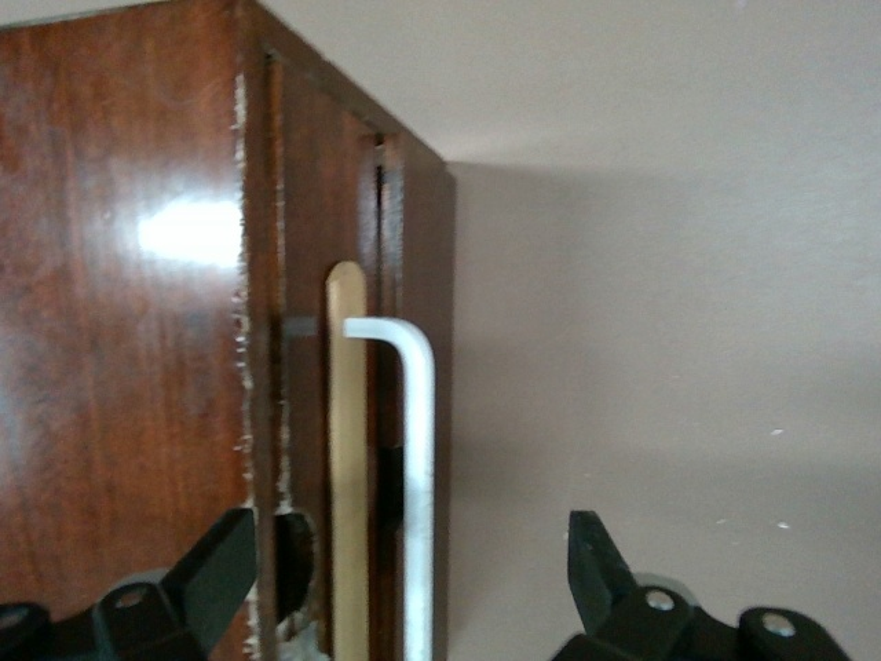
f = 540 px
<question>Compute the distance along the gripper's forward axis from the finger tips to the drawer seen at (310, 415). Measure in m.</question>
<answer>0.018 m</answer>
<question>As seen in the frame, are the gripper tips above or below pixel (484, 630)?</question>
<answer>above</answer>
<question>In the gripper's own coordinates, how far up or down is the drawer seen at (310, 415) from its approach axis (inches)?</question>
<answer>1.4 in up</answer>
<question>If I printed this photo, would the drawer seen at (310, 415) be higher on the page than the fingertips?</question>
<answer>yes</answer>
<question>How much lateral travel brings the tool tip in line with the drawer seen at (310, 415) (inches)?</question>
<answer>1.4 in left</answer>
